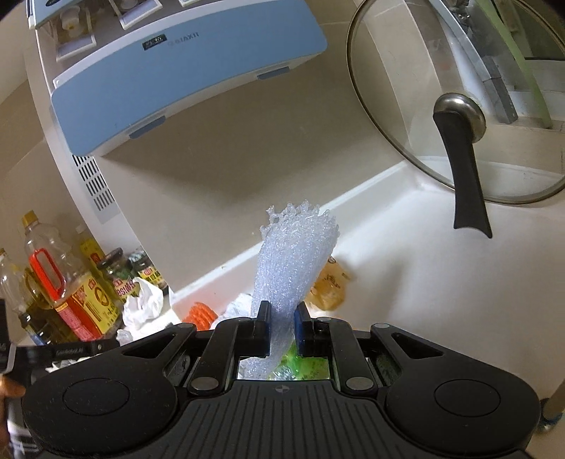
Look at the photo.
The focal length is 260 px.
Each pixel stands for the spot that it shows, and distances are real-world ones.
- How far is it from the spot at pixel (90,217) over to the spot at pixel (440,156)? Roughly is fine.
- 68 cm.
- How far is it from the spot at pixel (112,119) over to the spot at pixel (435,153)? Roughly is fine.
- 46 cm.
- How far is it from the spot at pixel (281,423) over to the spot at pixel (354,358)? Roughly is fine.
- 3 cm.
